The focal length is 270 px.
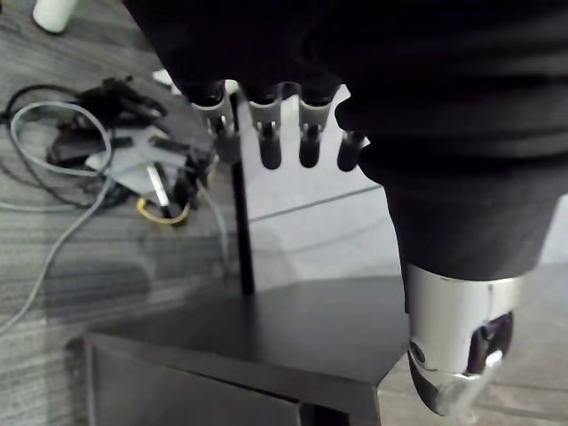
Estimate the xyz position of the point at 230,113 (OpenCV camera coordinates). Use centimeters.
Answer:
(-3.0, -5.3, 13.2)

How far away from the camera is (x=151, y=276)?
0.644m

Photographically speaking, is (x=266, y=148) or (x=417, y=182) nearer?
(x=417, y=182)

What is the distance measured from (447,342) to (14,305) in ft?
2.170

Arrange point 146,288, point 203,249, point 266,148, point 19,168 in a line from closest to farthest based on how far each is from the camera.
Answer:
point 266,148 < point 19,168 < point 146,288 < point 203,249

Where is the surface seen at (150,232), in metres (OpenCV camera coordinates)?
(-0.349, 0.030, 0.661)

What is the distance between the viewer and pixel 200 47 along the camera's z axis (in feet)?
0.231

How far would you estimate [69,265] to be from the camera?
0.530 metres

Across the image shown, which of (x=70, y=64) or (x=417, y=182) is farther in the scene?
(x=70, y=64)

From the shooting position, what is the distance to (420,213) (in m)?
0.067

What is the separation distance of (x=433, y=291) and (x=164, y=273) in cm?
70.3

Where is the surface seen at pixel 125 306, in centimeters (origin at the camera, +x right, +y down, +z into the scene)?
(-36.7, 19.0, 59.1)

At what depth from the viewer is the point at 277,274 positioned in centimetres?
78.2

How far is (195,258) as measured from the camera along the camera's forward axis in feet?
2.433

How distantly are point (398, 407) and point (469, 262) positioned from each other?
0.095 meters

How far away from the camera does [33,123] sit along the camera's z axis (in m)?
0.525

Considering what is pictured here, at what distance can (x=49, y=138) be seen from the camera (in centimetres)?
54.0

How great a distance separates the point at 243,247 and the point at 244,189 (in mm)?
194

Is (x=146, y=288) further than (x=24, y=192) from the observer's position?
Yes

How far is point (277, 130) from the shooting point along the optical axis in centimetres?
15.1

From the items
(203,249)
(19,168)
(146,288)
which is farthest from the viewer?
(203,249)

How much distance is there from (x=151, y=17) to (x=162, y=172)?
67.2cm

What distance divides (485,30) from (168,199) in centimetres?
71.6
